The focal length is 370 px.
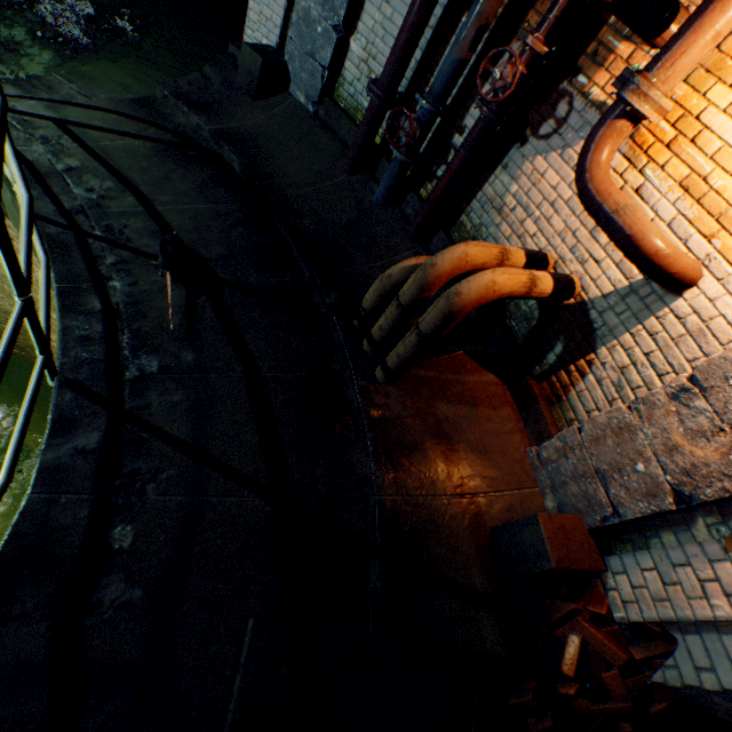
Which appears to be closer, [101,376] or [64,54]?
[101,376]

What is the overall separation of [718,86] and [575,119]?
0.87 metres

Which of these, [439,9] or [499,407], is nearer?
[499,407]

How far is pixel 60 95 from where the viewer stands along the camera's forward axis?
3.57 meters

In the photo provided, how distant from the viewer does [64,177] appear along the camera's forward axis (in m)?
3.05

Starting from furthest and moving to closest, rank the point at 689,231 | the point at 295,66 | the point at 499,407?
1. the point at 295,66
2. the point at 499,407
3. the point at 689,231

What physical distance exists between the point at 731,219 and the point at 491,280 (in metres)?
1.39

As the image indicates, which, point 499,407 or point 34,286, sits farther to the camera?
point 34,286

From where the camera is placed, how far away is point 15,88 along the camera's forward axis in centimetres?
342

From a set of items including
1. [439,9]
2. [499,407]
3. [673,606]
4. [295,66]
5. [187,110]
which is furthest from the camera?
[295,66]

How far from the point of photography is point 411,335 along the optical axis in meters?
2.79

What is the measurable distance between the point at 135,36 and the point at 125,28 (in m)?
0.17

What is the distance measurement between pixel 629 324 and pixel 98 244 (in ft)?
13.2

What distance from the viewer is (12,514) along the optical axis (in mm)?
9977

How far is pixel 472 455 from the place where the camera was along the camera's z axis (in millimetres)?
3037

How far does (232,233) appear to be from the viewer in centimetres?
356

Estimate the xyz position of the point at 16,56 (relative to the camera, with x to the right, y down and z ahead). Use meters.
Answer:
(-3.69, -3.27, 3.87)

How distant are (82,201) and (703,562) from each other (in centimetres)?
490

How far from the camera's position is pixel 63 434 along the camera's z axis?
2098 mm

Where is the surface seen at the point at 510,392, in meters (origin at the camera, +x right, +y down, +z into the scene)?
(1.32, 0.25, 3.35)

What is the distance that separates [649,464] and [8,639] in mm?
3413

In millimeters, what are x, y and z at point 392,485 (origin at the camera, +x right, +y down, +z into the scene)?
(200, 888, 2719)

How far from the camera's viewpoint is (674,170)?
2.41 m
